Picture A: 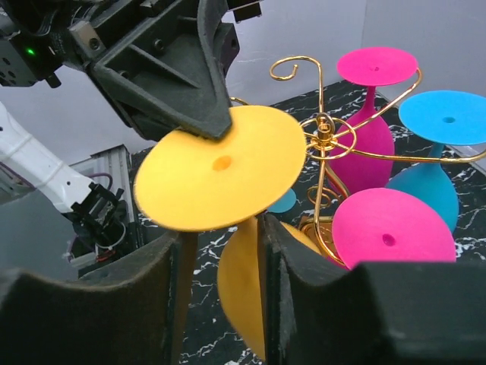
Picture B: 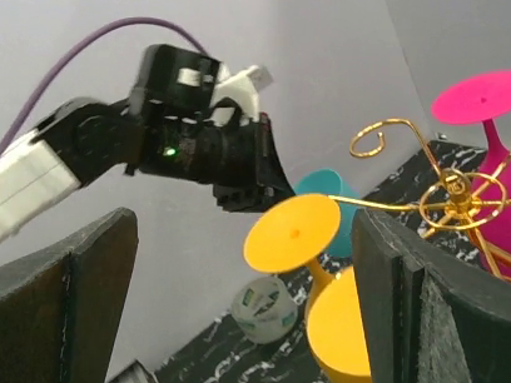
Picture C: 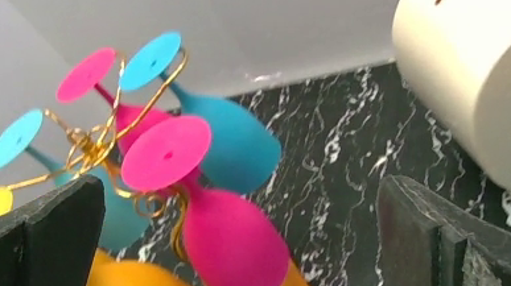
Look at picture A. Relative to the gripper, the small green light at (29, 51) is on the left.
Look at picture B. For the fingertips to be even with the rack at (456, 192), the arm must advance 10.4 centimeters.
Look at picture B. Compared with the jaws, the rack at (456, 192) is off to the right.
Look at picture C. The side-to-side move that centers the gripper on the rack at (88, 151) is 15.0 centimeters to the left.
